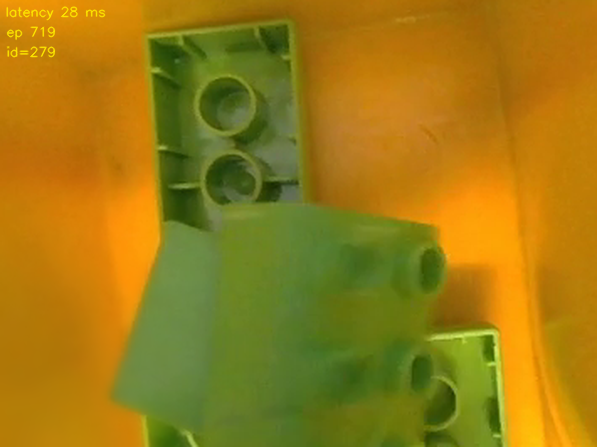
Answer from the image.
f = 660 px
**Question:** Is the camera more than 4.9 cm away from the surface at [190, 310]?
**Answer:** yes

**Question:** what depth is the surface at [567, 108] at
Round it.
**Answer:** approx. 11 cm

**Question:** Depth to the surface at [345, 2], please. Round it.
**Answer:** approx. 13 cm

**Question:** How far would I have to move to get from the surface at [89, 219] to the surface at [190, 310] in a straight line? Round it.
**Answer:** approx. 6 cm

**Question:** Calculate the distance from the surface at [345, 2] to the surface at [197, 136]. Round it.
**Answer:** approx. 4 cm

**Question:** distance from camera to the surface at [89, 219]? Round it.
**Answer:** approx. 15 cm

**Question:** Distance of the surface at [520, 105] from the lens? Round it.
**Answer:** approx. 13 cm

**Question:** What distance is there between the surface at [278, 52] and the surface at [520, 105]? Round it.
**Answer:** approx. 5 cm

